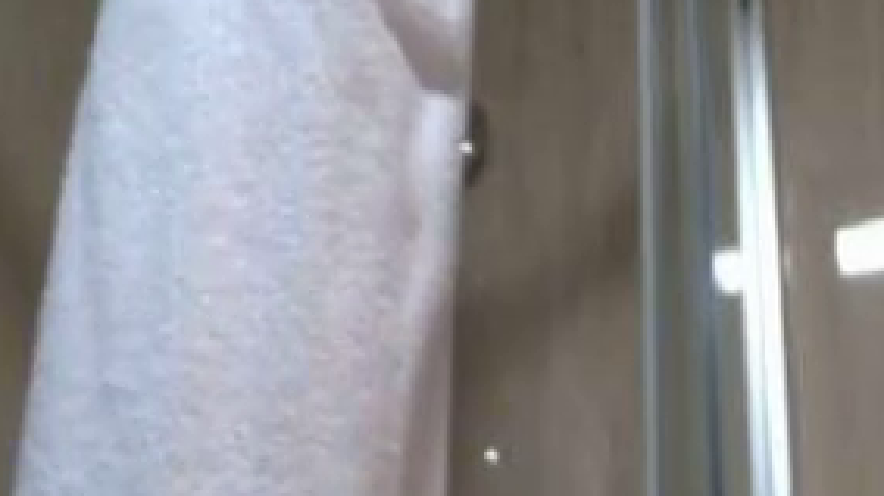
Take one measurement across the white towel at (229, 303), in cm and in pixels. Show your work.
Physical size ≈ 18.0 cm
Endpoints: (49, 277), (448, 336)
Size in the image = √((448 − 49)² + (336 − 277)²) = 403 px
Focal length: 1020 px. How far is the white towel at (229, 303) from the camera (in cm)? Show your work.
Depth = focal length × physical size ÷ size in the image = 1020 × 18.0 ÷ 403 = 45.6 cm
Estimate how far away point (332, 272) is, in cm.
45.3
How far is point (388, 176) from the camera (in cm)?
48.9
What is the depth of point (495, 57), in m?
1.45
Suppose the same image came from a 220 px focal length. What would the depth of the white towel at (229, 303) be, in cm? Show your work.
Depth = focal length × physical size ÷ size in the image = 220 × 18.0 ÷ 403 = 9.8 cm
